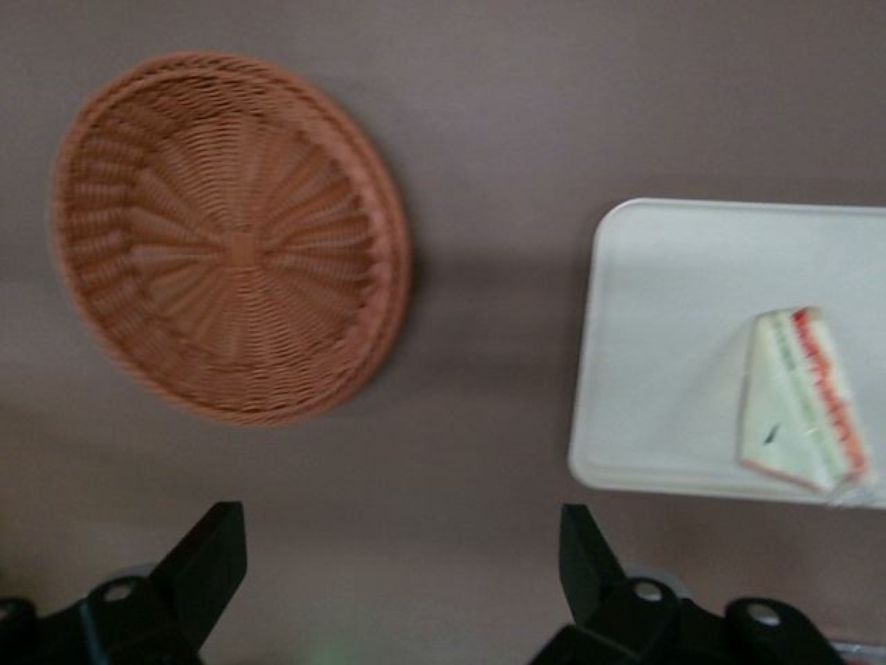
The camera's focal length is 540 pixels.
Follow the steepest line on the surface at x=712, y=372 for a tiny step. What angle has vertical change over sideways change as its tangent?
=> 0 degrees.
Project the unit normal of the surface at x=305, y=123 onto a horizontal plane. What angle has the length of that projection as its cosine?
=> 30 degrees.
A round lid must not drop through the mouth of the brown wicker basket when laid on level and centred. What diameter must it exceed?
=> 27.4 cm.
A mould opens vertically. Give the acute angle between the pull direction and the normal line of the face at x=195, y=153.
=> 2 degrees.
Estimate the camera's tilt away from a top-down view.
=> 19 degrees.
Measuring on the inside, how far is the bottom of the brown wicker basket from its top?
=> 4.4 cm.
